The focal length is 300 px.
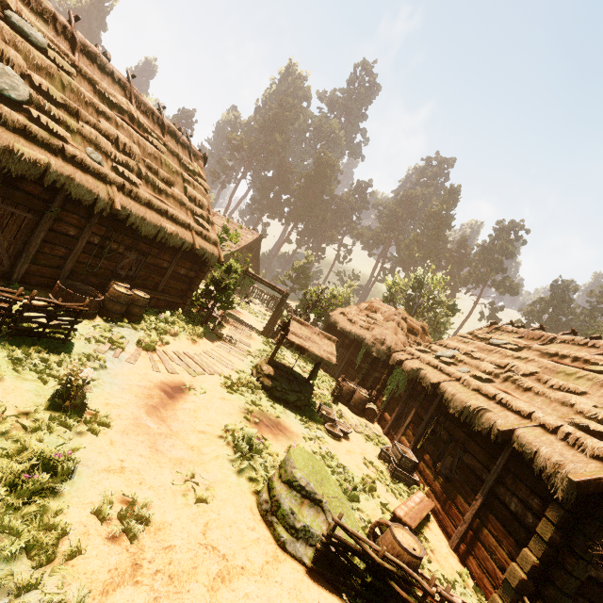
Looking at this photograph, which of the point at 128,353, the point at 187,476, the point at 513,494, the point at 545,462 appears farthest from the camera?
the point at 128,353

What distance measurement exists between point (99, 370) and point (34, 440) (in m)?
2.68

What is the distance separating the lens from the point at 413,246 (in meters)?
58.6

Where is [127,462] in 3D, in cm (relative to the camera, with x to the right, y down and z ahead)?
(-296, 274, 514)

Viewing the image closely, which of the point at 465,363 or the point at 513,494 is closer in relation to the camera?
the point at 513,494

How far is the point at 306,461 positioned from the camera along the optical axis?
20.1 ft

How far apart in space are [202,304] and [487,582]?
1272 cm

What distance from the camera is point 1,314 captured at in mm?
5785

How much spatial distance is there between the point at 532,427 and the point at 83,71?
1708cm

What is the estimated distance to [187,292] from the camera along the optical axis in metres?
15.3

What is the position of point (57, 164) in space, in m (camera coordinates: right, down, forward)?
(-6.61, -3.72, 8.19)

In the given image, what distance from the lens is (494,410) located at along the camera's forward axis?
8852 millimetres

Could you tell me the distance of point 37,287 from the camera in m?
9.34

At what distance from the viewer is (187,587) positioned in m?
3.92

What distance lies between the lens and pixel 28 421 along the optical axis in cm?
487

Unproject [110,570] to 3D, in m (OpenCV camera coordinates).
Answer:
(-2.26, 3.18, 3.57)

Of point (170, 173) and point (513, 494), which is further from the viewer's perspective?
point (170, 173)

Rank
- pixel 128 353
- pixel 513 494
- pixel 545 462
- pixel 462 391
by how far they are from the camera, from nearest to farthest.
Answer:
pixel 545 462
pixel 513 494
pixel 128 353
pixel 462 391

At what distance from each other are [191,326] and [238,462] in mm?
8325

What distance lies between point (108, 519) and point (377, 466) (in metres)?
8.36

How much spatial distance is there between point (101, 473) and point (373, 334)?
1589 centimetres

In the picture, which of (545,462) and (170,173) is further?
(170,173)

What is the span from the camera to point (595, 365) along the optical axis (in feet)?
32.2
